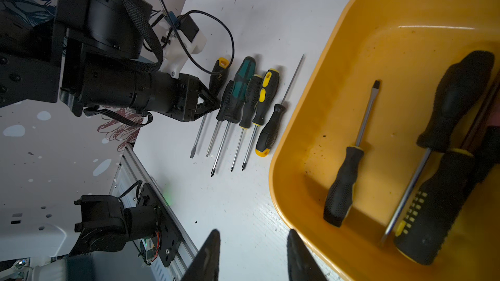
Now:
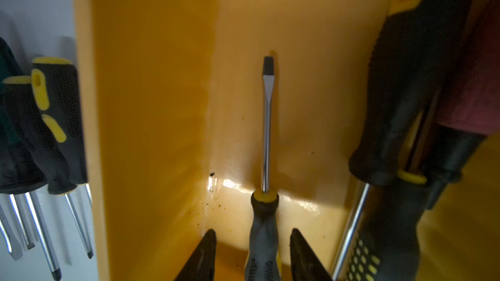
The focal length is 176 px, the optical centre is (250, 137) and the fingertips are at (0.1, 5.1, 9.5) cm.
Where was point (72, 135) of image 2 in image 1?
[266, 100]
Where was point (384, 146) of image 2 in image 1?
[437, 123]
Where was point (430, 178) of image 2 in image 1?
[478, 156]
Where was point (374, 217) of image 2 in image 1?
[430, 176]
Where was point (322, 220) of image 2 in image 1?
[391, 182]
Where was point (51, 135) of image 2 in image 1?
[258, 98]
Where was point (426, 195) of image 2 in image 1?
[473, 166]
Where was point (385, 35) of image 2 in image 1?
[446, 73]
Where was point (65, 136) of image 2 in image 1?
[263, 100]
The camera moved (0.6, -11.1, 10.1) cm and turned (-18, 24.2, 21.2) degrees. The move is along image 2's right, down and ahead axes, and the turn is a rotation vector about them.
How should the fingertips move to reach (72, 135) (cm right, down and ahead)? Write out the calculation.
Match in image 1: (266, 100)
Lens distortion: small
With the camera's turn undone = (266, 100) rotated by (18, -24.2, -21.2) degrees = (157, 42)
Parallax in y = 42 - 135 = -93 px
Pixels from centre = 42 - 137 = -95 px
Depth = (focal length * move down - pixels from centre * move ahead) / parallax = (176 * (-11.1) - (-95) * 10.1) / (-93) = (-1953.6 - (-959.5)) / (-93) = -994.1 / (-93) = 10.7 cm
Right of the camera = (x - centre x) * depth / focal length = (72 - 250) * 10.7 / 176 = -10.8 cm
Down from the camera = (y - centre y) * depth / focal length = (135 - 137) * 10.7 / 176 = -0.1 cm
From the fingertips = (right, down, depth) - fingertips = (-10.8, -0.1, 10.7) - (0.1, 5.1, 9.5) = (-10.9, -5.2, 1.2) cm
Between the fingers? no
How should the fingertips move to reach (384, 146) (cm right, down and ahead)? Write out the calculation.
Match in image 1: (437, 123)
Lens distortion: small
With the camera's turn undone = (437, 123) rotated by (18, -24.2, -21.2) degrees = (313, 31)
Parallax in y = 31 - 146 = -115 px
Pixels from centre = 31 - 137 = -106 px
Depth = (focal length * move down - pixels from centre * move ahead) / parallax = (176 * (-11.1) - (-106) * 10.1) / (-115) = (-1953.6 - (-1070.6)) / (-115) = -883 / (-115) = 7.7 cm
Right of the camera = (x - centre x) * depth / focal length = (384 - 250) * 7.7 / 176 = 5.9 cm
Down from the camera = (y - centre y) * depth / focal length = (146 - 137) * 7.7 / 176 = 0.4 cm
From the fingertips = (right, down, depth) - fingertips = (5.9, 0.4, 7.7) - (0.1, 5.1, 9.5) = (5.8, -4.7, -1.8) cm
Between the fingers? no
